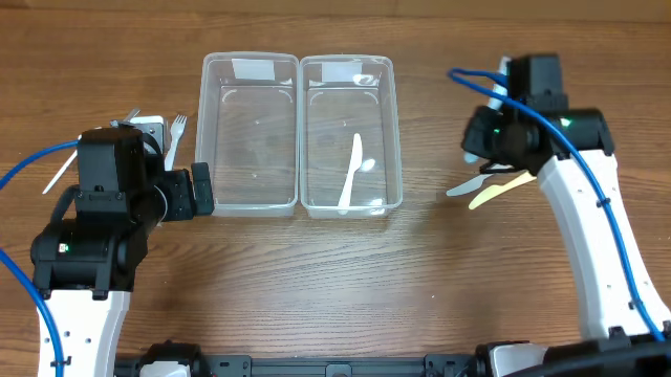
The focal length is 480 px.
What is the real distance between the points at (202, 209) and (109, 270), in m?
0.213
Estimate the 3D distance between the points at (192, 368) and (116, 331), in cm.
27.3
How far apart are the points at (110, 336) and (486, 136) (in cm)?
50.8
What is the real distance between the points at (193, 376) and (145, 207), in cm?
30.1
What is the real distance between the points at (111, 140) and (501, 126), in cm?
46.1
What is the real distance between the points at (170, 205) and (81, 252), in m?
0.176
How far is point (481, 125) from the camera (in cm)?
66.6
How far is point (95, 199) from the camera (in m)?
0.462
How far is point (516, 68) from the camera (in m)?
0.563
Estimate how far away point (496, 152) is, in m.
0.640
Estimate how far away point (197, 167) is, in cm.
60.9
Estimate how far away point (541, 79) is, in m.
0.540
